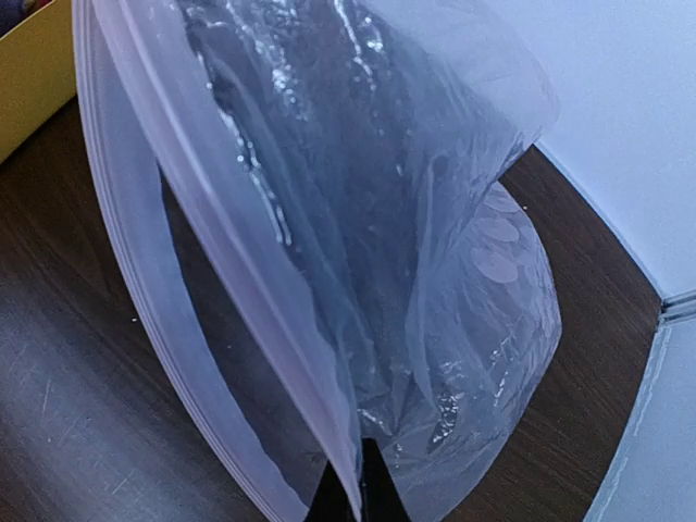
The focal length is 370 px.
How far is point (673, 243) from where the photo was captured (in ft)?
1.183

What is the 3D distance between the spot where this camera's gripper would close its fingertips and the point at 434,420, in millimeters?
192

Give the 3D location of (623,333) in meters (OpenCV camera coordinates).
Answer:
(0.323, 0.089, 0.353)

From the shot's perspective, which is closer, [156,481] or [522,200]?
[156,481]

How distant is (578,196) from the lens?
1.295ft

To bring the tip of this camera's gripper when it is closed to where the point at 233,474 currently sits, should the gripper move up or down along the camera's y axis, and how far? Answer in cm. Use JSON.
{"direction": "down", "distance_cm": 9.5}

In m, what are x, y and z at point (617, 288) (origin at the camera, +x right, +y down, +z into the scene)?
(0.322, 0.037, 0.370)

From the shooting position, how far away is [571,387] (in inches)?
12.21

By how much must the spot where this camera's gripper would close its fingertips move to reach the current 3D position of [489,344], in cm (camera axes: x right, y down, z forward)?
(11.6, 1.9, 20.6)

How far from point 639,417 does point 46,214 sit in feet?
2.219

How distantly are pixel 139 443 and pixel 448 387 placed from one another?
234 mm

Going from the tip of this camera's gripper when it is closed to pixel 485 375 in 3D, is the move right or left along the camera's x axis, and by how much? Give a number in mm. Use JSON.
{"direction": "right", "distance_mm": 110}

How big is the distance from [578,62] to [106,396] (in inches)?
21.07

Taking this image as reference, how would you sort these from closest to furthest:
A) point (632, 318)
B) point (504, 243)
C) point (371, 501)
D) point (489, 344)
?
point (371, 501) < point (489, 344) < point (504, 243) < point (632, 318)

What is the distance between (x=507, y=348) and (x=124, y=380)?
0.311 metres

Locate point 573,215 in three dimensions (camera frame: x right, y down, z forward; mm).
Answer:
(260, -51, 382)

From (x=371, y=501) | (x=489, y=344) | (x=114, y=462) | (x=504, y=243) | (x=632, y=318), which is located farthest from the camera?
(x=632, y=318)

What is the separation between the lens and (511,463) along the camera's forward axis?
0.270 metres

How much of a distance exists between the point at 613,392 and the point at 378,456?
0.390 m

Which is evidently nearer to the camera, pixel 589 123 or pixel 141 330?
pixel 141 330

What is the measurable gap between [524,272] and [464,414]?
15.2cm

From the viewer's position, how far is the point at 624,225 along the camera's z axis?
0.403 m

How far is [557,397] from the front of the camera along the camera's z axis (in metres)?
0.302

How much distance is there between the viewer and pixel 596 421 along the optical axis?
307 millimetres

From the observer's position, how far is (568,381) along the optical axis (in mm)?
311

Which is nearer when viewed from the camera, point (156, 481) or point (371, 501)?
point (371, 501)

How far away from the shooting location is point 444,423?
10.34 inches
